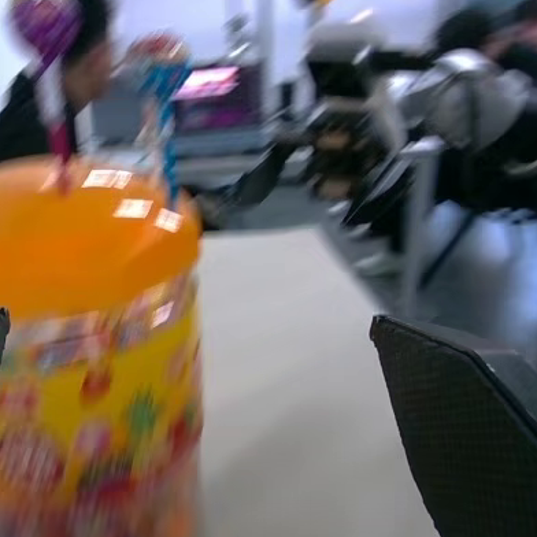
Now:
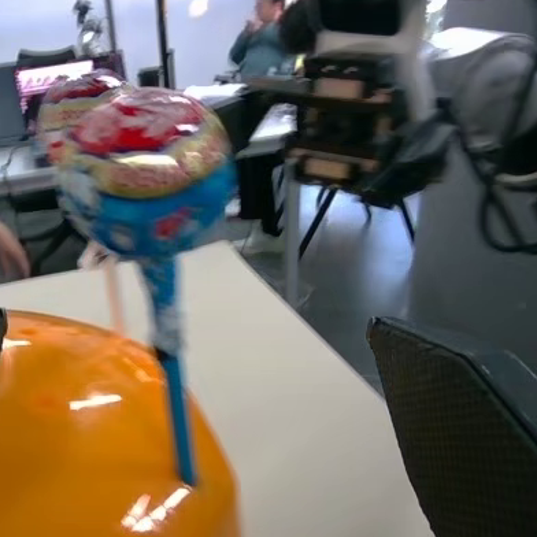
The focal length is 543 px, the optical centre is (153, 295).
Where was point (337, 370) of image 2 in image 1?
hidden
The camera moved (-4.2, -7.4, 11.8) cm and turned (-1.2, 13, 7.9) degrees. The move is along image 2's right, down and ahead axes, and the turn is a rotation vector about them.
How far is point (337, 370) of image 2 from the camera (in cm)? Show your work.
In image 1: hidden, so can't triangulate
Depth by eye ≈ 45.4 cm
